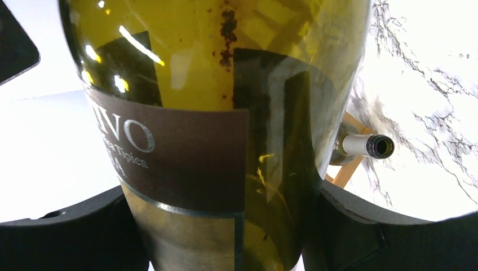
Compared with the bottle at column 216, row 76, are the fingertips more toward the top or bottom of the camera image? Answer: Bottom.
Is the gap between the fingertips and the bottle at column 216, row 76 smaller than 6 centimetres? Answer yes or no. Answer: No.
